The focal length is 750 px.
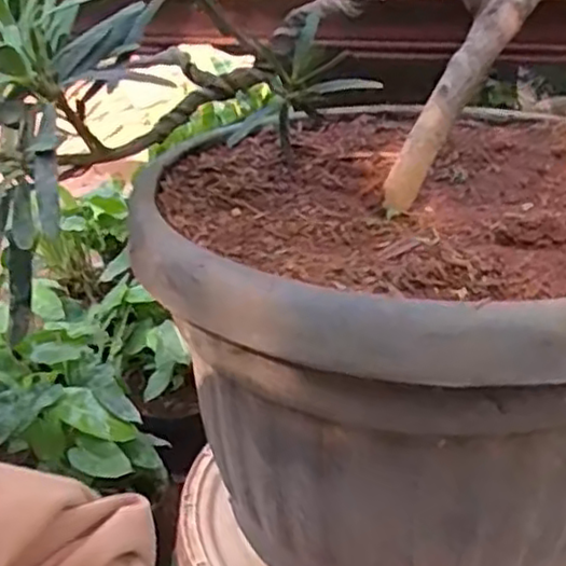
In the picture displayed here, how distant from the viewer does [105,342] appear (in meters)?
0.912

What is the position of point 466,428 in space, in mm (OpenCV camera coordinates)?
(63, 50, 257)

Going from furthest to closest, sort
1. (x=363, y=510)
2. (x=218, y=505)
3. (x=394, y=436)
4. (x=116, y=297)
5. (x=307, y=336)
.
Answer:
(x=116, y=297) > (x=218, y=505) > (x=363, y=510) > (x=394, y=436) > (x=307, y=336)

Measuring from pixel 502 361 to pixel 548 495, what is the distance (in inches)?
3.89

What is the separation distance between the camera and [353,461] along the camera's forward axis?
0.278m

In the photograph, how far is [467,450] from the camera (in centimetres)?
26.7

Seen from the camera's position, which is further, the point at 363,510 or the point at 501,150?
the point at 501,150

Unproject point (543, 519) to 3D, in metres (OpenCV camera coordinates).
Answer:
(0.105, 0.095, 0.299)

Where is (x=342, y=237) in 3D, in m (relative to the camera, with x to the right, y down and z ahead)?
(0.024, -0.018, 0.301)

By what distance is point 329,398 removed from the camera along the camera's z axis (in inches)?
10.19

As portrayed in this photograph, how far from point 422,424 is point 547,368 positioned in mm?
51

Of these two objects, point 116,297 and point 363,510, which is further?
point 116,297

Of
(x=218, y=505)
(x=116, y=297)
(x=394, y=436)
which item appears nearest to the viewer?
(x=394, y=436)

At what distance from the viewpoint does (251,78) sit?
328 mm

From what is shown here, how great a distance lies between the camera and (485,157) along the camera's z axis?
14.74 inches

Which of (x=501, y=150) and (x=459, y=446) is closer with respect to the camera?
(x=459, y=446)

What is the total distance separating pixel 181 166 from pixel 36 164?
0.305 ft

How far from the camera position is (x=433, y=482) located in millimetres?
275

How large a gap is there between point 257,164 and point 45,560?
0.670 feet

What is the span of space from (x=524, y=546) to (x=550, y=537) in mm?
12

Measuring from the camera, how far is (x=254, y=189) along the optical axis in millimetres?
340

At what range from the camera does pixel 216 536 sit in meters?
0.417

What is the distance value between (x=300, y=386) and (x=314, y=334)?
0.038 meters
